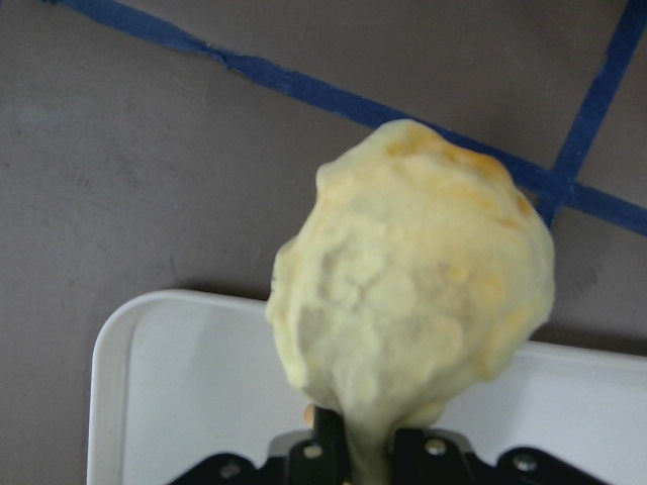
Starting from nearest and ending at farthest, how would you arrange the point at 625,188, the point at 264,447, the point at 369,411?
the point at 369,411 → the point at 625,188 → the point at 264,447

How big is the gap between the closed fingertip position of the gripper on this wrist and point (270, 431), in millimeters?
62

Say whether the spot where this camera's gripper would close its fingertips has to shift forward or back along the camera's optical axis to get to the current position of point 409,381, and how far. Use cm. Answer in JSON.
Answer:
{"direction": "back", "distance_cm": 5.0}

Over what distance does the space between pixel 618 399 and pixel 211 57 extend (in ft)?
0.704

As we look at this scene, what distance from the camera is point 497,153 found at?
0.595ft

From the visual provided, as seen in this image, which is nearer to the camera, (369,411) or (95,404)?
(369,411)

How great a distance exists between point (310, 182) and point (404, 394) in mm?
101

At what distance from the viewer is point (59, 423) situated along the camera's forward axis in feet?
0.705

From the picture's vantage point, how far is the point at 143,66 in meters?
0.186

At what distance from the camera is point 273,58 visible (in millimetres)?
182

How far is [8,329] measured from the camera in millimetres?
209

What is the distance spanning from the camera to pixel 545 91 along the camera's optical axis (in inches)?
6.98

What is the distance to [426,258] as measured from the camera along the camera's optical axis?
0.109 meters

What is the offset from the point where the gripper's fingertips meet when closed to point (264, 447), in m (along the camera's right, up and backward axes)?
(-0.039, -0.032, -0.046)

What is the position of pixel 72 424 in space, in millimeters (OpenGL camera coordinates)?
(-116, -84, -215)

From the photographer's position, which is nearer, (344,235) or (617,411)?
(344,235)

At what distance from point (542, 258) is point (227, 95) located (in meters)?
0.133

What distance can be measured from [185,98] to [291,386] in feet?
0.415

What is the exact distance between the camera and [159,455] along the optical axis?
0.690 feet

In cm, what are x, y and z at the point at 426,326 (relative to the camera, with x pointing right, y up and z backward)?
(2.3, -2.0, -10.9)

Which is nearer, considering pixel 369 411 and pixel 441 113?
pixel 369 411

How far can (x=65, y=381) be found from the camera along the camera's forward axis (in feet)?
0.692

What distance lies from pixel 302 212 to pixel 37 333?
13.1 centimetres

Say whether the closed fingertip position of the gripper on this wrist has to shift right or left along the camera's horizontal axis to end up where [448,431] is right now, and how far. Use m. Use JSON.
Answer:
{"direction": "right", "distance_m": 0.020}

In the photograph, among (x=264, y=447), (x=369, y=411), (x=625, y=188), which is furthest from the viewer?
(x=264, y=447)

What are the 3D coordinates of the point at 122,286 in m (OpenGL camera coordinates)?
(-0.087, -0.019, -0.202)

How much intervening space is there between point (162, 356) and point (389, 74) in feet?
0.491
